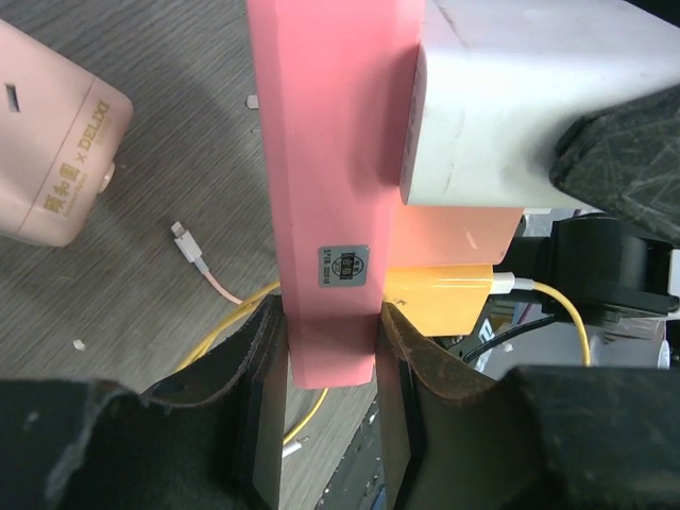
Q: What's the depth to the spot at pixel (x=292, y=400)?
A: 262 millimetres.
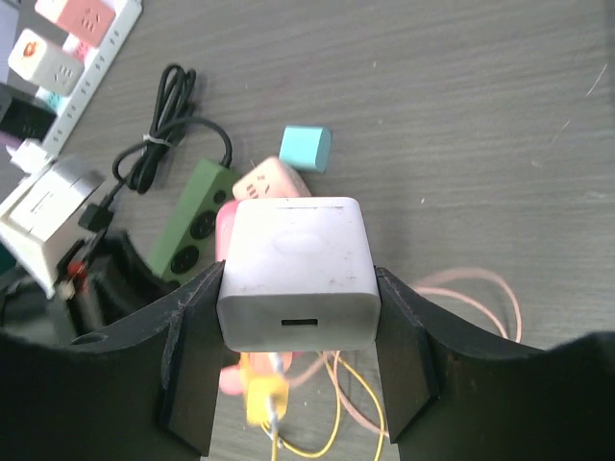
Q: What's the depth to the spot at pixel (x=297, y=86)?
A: 415 millimetres.
